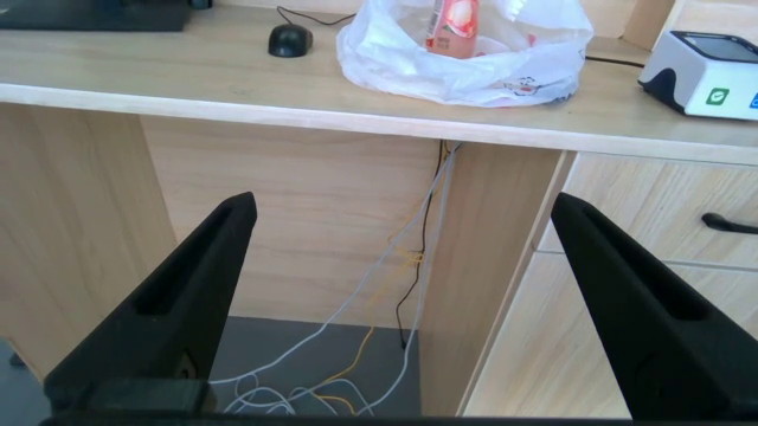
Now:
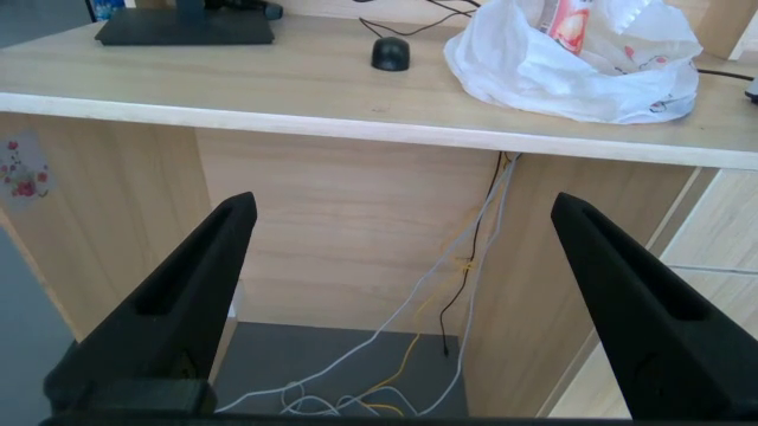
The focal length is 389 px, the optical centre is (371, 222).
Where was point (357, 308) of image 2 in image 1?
[314, 300]
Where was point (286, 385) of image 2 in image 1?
[237, 375]
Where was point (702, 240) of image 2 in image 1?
hidden
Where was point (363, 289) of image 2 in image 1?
[318, 281]
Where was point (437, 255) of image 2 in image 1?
[388, 247]
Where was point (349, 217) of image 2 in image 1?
[298, 208]
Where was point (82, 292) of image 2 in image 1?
[0, 274]
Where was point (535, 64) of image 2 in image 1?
[374, 44]
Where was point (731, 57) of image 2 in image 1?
[653, 48]
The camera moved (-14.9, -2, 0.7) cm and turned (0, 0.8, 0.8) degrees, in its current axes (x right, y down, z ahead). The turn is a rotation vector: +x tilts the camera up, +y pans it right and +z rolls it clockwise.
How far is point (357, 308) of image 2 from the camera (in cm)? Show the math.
Match in image 1: (314, 300)
Lens distortion: small
Without the rotation = (314, 300) rotated by (0, -0.8, -0.8) degrees = (310, 301)
Parallax in x = 310 - 357 = -47 px
Pixels from centre = 310 - 371 = -61 px
Depth = (focal length * move right - pixels from centre * move ahead) / parallax = (389 * (-14.9) - (-61) * 0.7) / (-47) = (-5796.1 - (-42.7)) / (-47) = -5753.4 / (-47) = 122.4 cm
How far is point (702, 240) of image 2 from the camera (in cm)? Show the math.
Match in image 1: hidden, so can't triangulate
Depth ≈ 46.0 cm
